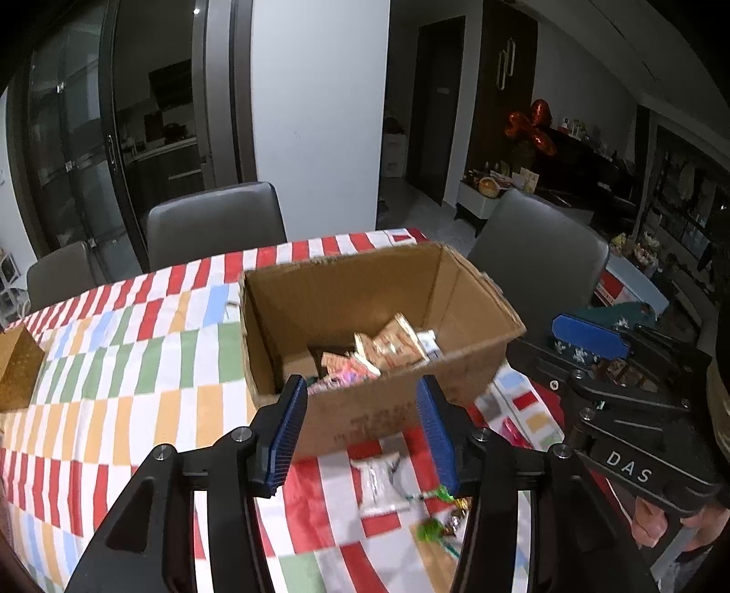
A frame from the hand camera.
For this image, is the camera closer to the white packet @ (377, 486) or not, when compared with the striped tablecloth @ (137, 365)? yes
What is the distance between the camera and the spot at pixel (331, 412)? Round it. about 0.19 m
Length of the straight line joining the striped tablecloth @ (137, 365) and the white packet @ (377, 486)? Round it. about 0.39 m
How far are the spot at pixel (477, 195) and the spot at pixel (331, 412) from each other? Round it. about 2.32 m
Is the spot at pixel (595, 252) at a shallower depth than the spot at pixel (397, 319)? no
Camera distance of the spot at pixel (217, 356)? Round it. about 0.36 m
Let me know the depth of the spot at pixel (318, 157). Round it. about 1.15 m
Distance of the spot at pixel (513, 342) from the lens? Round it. about 0.13 m
